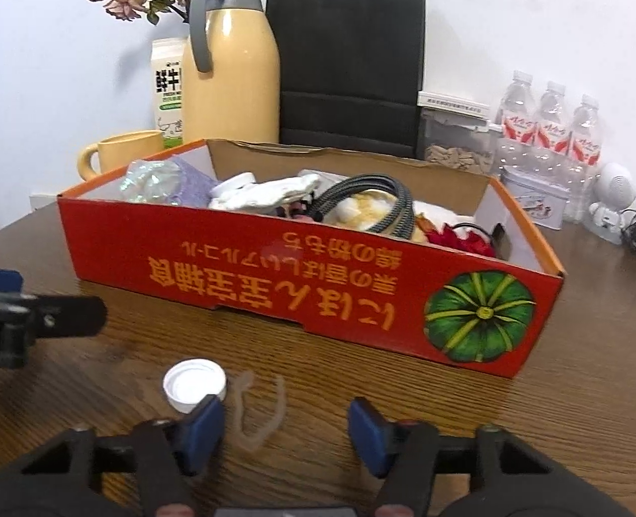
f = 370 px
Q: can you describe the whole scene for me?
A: a red cardboard box with upside-down printing sits on a brown wooden table, filled with assorted items including a dark coiled cable. a white cap lies in front of it near the gripper's open jaws. behind the box are a yellow jug, a yellow mug, a milk carton, a black chair and some clear plastic bottles.
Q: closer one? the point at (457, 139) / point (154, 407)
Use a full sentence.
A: The point at (457, 139) and point (154, 407) differ in depth, and the closer of them is point (154, 407).
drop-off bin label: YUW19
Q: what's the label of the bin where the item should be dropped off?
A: the drop-off bin is labelled YUW19.
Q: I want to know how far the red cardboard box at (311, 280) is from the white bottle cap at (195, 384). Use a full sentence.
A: The straight-line distance between the red cardboard box at (311, 280) and the white bottle cap at (195, 384) is 0.08m.
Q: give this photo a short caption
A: robot gripper facing a box of odds and ends
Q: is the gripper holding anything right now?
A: no, its jaws look open and empty
